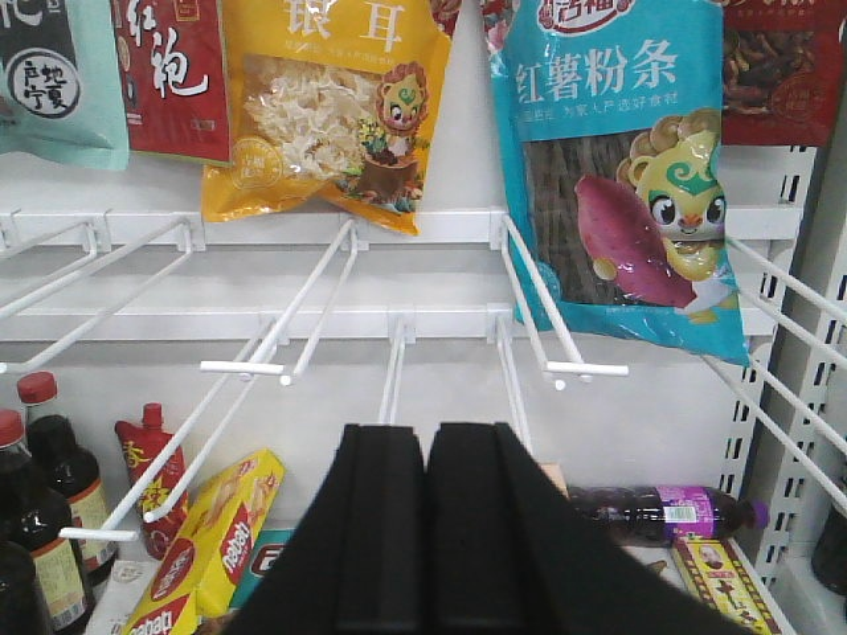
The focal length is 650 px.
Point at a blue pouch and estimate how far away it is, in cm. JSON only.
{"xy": [610, 89], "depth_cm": 46.7}
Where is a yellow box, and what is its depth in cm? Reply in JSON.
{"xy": [195, 581], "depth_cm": 54.6}
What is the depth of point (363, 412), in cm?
69.8
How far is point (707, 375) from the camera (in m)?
0.688
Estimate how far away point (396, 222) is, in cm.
57.2
